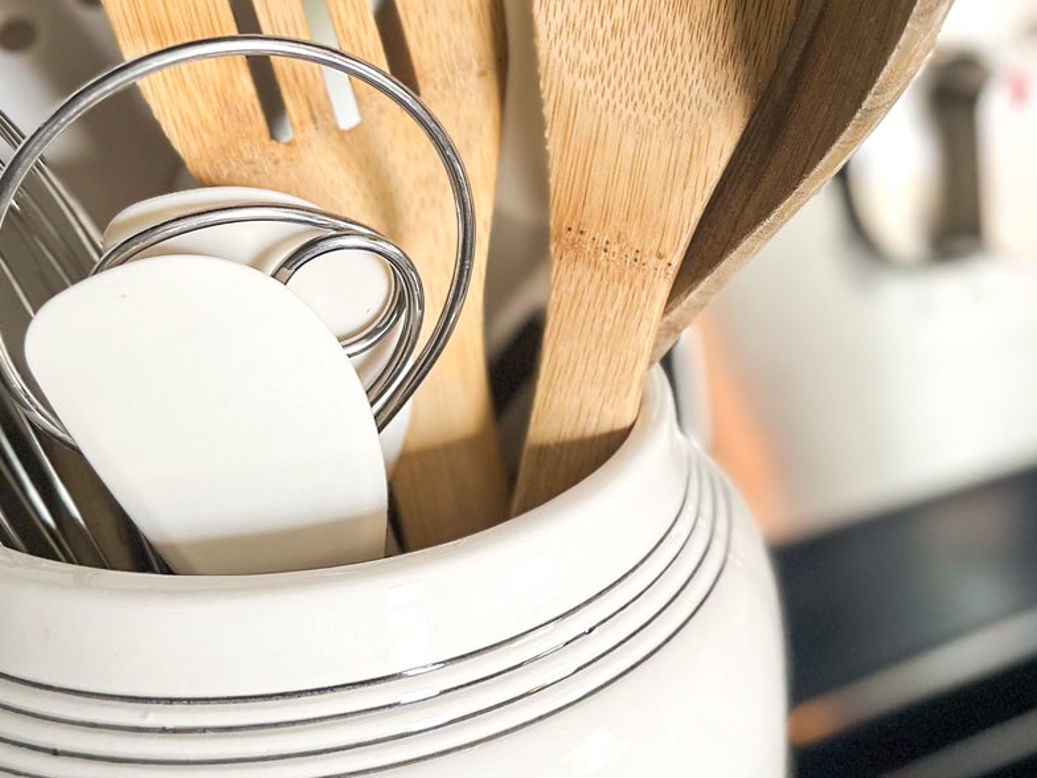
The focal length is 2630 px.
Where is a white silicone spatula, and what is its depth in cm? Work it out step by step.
Location: (214, 416)
Opposite edges: (68, 289), (381, 553)
Size in the image = √((381 - 68)² + (553 - 289)²) = 409 px
True size ≈ 6.5 cm
Depth = focal length · true size / size in the image = 2630 · 6.5 / 409 = 41.8 cm
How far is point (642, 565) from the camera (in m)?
0.43
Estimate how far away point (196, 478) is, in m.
0.42
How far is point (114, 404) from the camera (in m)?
0.41
